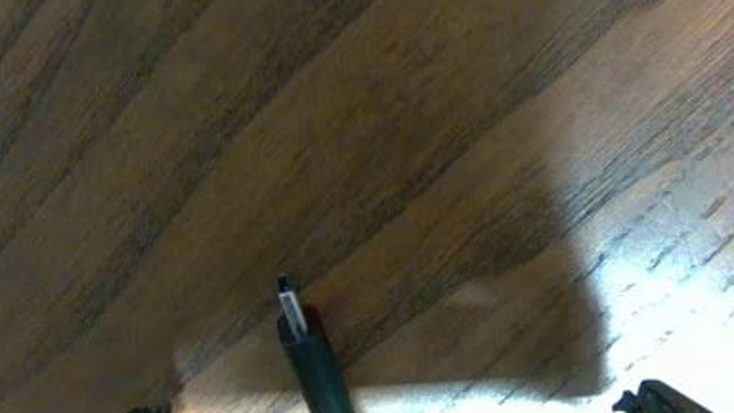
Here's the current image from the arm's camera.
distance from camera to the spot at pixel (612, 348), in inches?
4.0
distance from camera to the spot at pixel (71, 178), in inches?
3.7
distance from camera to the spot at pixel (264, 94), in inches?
3.5
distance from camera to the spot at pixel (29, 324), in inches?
3.9
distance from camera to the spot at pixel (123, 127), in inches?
3.6
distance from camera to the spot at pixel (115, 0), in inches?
3.4
